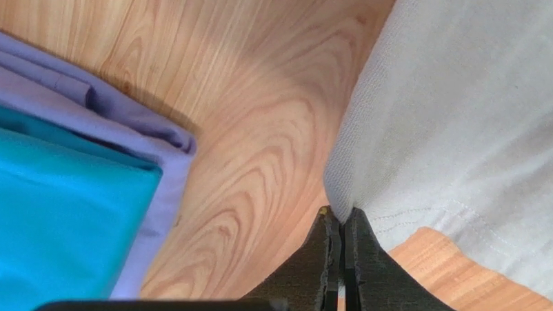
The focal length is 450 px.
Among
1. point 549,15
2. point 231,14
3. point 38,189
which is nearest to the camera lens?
point 549,15

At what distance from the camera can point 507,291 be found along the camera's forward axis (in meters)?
0.235

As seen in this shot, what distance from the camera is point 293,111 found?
7.78 inches

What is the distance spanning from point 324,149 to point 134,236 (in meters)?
0.102

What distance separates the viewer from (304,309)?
70 millimetres

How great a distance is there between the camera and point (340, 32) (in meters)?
0.169

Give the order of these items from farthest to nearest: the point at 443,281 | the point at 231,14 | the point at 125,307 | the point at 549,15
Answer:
the point at 443,281 > the point at 231,14 > the point at 549,15 > the point at 125,307

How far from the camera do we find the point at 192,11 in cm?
18.1

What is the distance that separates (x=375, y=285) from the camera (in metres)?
0.080

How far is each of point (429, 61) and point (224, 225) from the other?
15.0cm

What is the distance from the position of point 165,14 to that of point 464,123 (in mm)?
127

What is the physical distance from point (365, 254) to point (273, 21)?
4.23 inches

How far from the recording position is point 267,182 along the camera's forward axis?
22.9 cm

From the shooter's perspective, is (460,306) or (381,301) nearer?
(381,301)

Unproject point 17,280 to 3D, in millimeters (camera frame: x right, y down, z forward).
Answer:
(-123, 60, 235)

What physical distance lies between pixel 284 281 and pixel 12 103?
0.518 ft

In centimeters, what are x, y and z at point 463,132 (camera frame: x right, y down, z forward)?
(7.8, -1.0, 17.7)

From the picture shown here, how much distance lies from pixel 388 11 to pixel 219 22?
66 millimetres

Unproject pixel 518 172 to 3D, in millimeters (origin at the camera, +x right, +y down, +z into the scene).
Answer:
(107, 7, 184)

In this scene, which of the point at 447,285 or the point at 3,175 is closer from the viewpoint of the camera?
the point at 3,175

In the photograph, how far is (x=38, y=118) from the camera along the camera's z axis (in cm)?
19.7

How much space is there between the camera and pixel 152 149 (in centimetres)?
20.0

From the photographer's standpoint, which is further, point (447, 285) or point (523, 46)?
point (447, 285)
